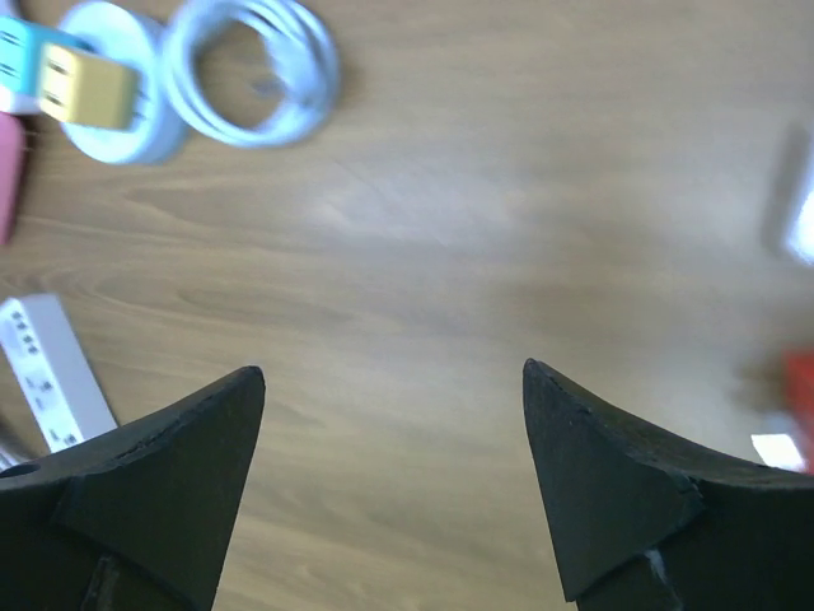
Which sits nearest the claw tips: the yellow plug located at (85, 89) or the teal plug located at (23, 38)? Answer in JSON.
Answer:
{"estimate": "yellow plug"}
